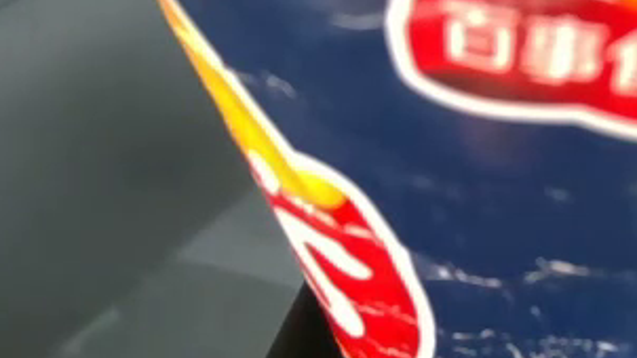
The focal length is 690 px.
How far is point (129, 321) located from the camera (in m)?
0.26

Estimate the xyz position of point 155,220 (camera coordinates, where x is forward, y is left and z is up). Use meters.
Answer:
(0.281, 0.061, -0.016)

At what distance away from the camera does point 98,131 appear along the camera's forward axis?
30.3 centimetres

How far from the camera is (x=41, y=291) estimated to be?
26.2 cm

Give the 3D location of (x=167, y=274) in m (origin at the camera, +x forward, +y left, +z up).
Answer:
(0.268, 0.054, -0.036)

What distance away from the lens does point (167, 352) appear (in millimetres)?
251

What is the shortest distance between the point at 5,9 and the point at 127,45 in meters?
0.06

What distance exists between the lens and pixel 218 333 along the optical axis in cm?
25.5

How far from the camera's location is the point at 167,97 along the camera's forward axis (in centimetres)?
31.7

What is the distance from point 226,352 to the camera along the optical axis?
0.825 feet

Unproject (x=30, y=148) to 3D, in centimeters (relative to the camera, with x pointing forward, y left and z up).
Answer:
(29.6, 11.0, 1.1)

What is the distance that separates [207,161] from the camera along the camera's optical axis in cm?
29.9

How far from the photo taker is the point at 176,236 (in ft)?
0.91

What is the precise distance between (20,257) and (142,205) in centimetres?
4.5
